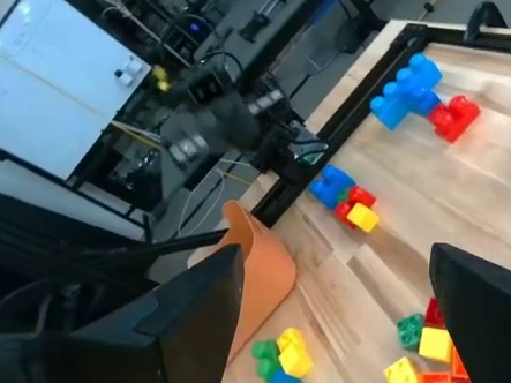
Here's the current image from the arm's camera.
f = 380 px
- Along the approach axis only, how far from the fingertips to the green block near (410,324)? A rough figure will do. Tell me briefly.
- Roughly 26 cm.
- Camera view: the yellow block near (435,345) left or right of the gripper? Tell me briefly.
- For the yellow block near (435,345), it's right.
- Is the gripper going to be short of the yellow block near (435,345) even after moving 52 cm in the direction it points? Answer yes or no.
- no
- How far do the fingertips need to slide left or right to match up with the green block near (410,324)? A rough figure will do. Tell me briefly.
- It's 11 cm right.
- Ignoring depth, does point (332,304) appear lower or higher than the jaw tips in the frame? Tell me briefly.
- Point (332,304) is lower in the frame.
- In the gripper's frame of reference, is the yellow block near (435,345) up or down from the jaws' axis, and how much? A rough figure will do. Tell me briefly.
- That's 23 cm down, gripper frame.
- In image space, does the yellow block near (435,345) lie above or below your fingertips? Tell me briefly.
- In the frame, the yellow block near (435,345) is below the fingertips.
